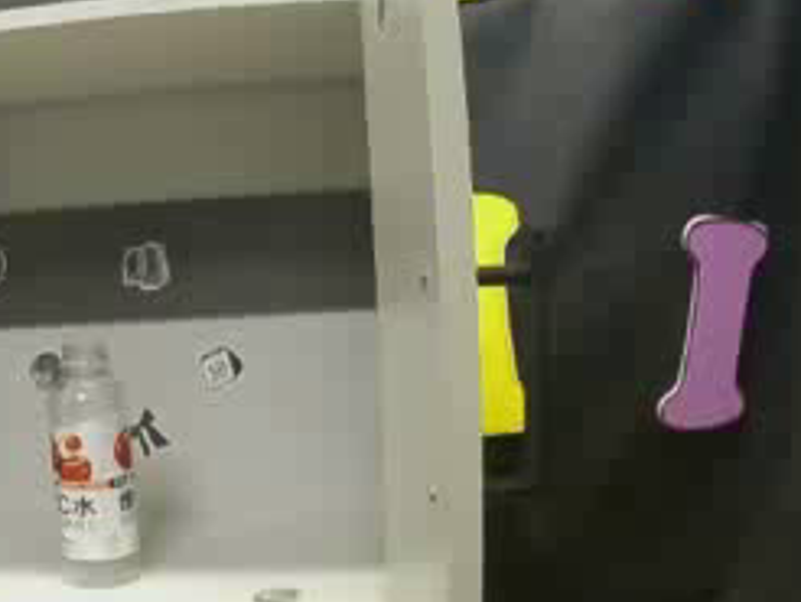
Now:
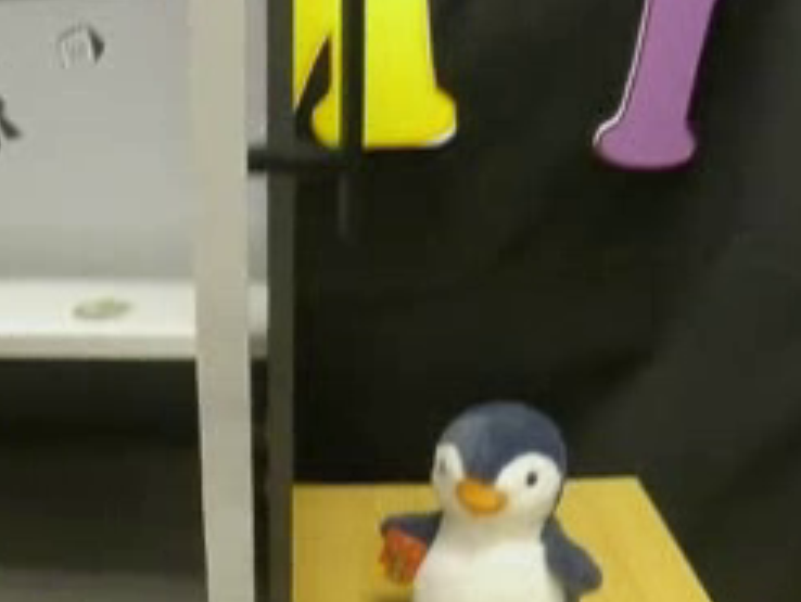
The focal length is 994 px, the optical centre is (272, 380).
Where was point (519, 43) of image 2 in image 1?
[589, 336]
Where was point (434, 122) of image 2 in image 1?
[521, 411]
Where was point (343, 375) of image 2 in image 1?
out of view
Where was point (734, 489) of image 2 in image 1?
out of view
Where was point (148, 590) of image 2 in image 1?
out of view
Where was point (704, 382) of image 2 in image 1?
out of view
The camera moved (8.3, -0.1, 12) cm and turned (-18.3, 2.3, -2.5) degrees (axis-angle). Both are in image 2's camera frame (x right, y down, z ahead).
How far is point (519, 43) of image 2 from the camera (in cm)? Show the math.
In image 1: (589, 336)
Lens distortion: too large to triangulate
Depth by eye ≈ 99.6 cm
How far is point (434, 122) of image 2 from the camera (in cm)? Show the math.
In image 1: (521, 411)
Lens distortion: too large to triangulate
Depth by eye ≈ 103.0 cm
